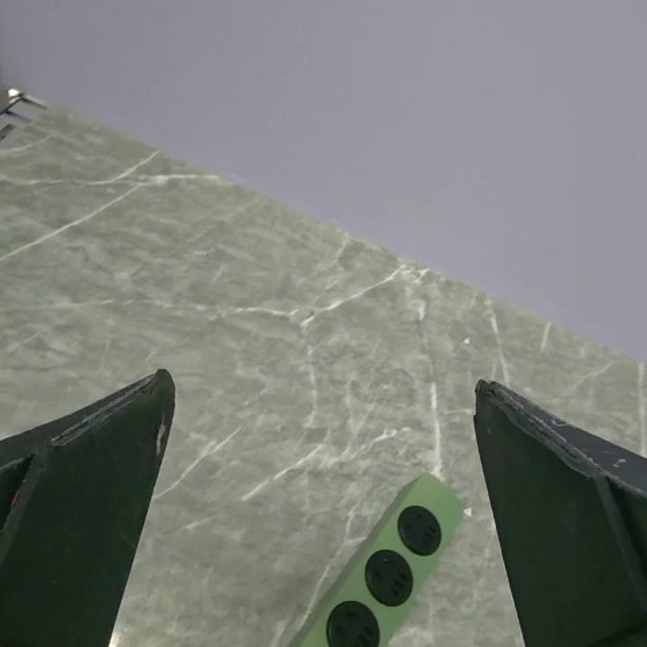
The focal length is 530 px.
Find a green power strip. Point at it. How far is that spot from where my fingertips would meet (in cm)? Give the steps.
Where the fingertips would meet: at (322, 389), depth ≈ 14.9 cm
Green power strip: at (367, 603), depth ≈ 34.7 cm
Ahead = object depth − fingertip depth = 34.7 − 14.9 = 19.8 cm
Right of the fingertips ≈ 2.2 cm
Down from the fingertips ≈ 16.5 cm
Distance = √(ahead² + right² + down²) = √(19.8² + 2.2² + 16.5²) = 25.9 cm
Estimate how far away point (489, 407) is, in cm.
13.4
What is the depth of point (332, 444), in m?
0.441
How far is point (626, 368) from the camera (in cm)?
68.0
